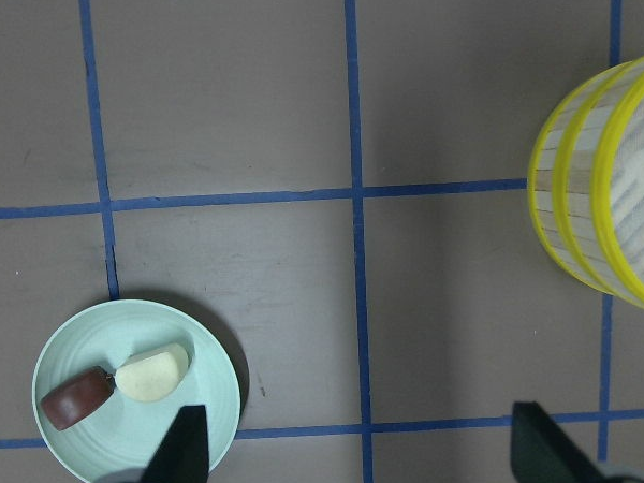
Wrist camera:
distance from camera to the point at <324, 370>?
Around 19.7 inches.
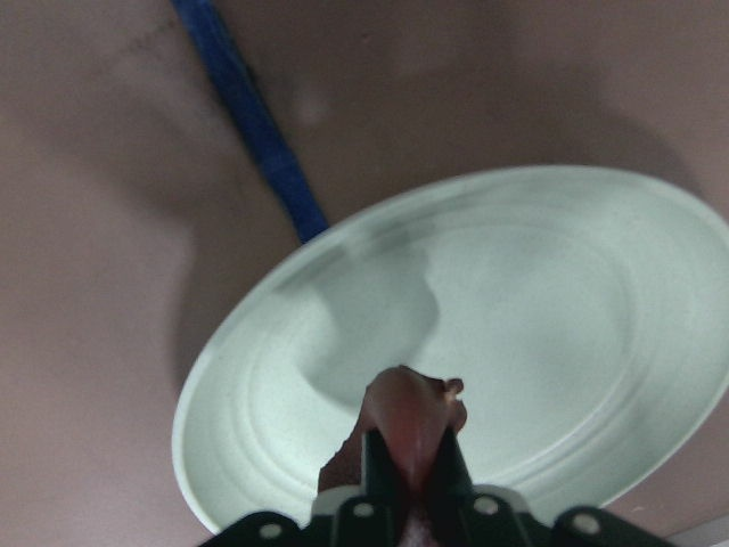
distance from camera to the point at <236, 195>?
Around 5.5 inches.
